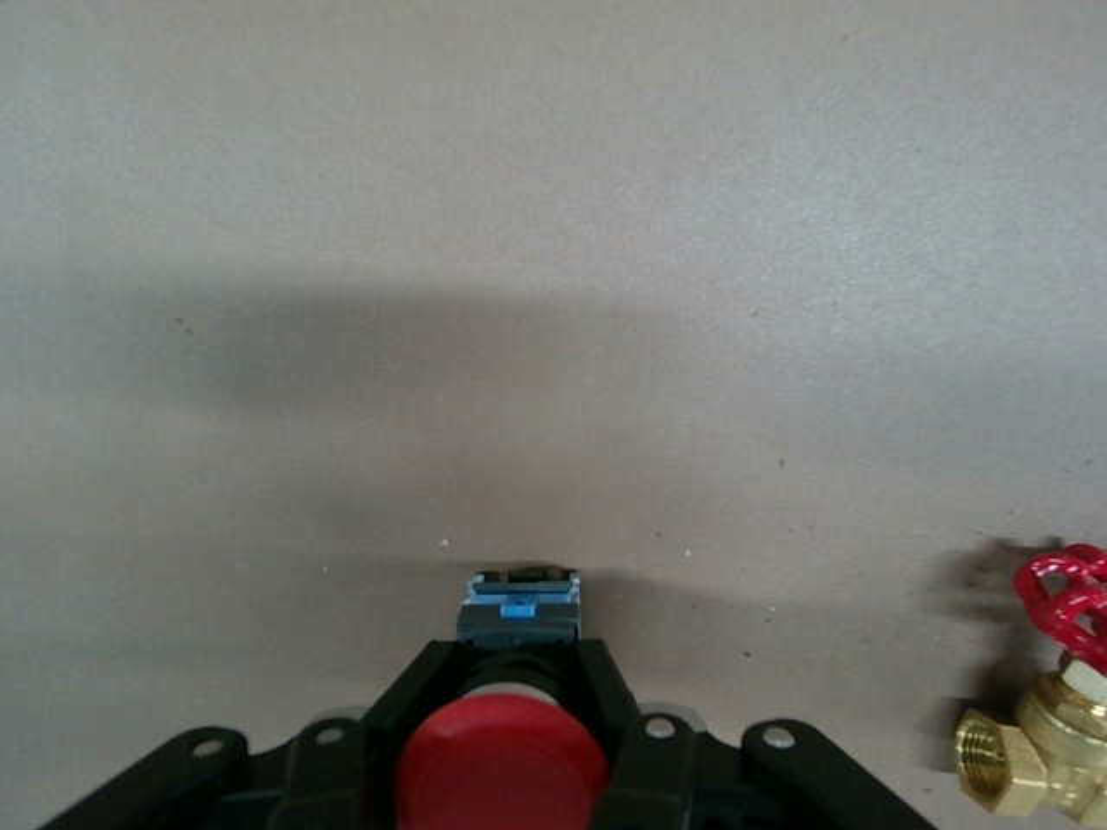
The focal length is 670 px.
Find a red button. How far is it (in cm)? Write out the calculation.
Position in the image: (493, 761)
Edge pixels: (400, 761), (606, 761)
Apparent size = 606 - 400 = 206 px
Actual size ≈ 3.7 cm
Distance = focal length * actual size / apparent size = 670 * 3.7 / 206 = 12.0 cm
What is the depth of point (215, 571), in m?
0.192
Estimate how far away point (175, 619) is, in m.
0.195
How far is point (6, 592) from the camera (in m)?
0.194
